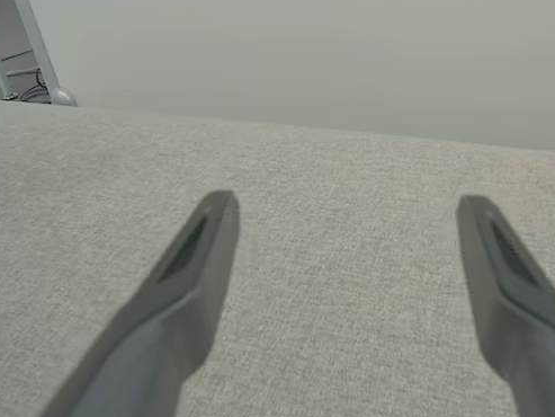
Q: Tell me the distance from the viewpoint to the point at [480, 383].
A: Roughly 8.1 in.
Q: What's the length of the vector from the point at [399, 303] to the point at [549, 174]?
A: Around 5.8 in.
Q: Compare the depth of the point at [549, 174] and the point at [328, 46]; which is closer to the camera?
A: That would be the point at [549, 174].
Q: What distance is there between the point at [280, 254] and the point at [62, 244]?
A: About 4.7 in.
